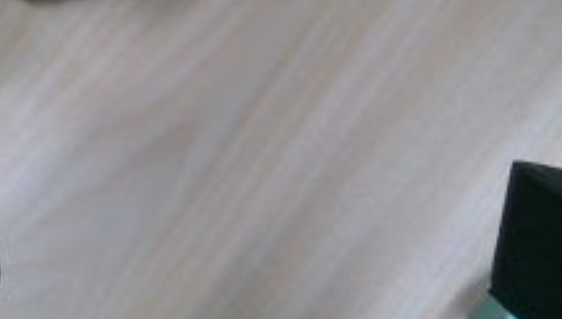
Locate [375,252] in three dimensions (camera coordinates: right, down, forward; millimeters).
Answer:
(32, 32, 205)

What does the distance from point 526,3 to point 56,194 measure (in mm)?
194

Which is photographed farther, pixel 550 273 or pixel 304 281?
pixel 304 281

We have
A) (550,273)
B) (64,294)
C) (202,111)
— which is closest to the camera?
(550,273)

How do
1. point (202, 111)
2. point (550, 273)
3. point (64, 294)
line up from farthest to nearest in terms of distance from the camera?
point (202, 111) > point (64, 294) > point (550, 273)

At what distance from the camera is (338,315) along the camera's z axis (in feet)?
0.652

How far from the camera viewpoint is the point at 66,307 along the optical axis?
192mm

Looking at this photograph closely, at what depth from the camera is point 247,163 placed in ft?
0.689

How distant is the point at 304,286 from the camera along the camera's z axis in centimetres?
20.0

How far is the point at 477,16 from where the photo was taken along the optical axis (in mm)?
231

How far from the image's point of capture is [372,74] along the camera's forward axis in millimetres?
222

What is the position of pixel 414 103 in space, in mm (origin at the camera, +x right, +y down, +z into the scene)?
(48, -21, 220)

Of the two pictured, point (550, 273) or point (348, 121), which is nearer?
point (550, 273)

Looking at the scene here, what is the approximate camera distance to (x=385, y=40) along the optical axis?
0.226 meters

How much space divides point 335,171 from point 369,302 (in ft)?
0.154

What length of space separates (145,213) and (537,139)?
0.471 ft

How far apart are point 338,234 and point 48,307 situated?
10.6 cm

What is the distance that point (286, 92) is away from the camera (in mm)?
218

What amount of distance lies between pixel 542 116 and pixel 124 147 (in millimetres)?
154

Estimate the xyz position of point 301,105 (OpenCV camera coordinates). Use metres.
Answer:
(0.007, -0.020, 0.217)

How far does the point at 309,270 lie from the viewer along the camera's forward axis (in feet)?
0.663

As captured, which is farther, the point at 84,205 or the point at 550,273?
the point at 84,205
